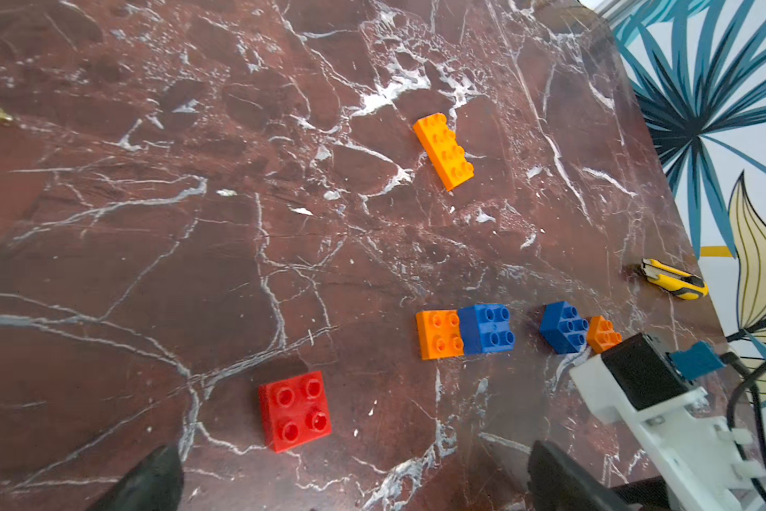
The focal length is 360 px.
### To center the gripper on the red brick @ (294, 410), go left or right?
Left

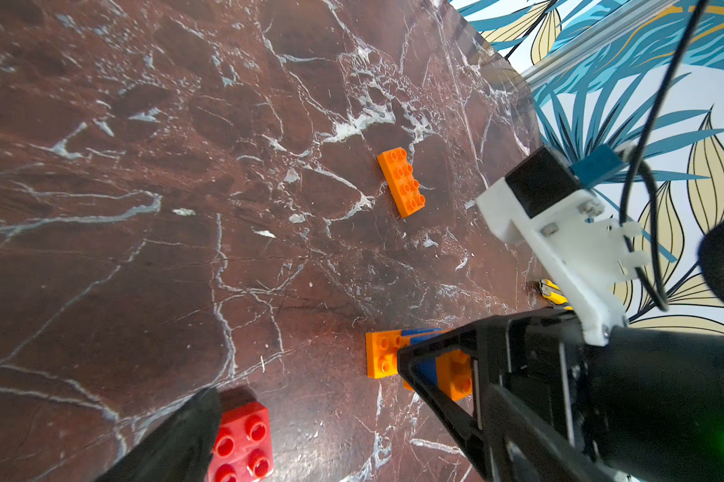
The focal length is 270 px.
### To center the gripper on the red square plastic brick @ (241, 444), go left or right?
Left

